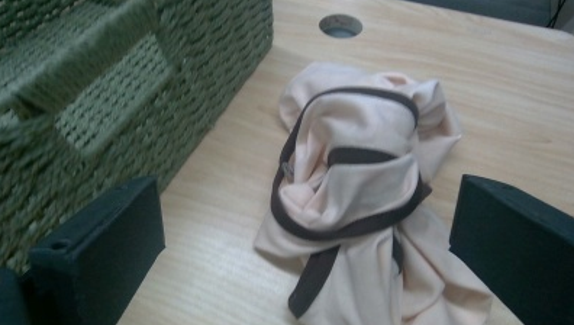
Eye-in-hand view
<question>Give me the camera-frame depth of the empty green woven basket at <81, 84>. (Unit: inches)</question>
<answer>5.8 inches</answer>
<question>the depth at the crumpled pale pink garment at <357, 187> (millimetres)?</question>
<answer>163 millimetres</answer>
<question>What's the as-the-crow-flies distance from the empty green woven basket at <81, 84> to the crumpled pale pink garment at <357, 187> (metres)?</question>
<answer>0.144 metres</answer>
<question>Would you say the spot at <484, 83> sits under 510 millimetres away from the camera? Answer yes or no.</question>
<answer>yes</answer>
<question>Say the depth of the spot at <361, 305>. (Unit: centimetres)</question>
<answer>15.9 centimetres</answer>
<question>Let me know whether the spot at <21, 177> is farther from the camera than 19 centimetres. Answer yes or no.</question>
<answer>no</answer>
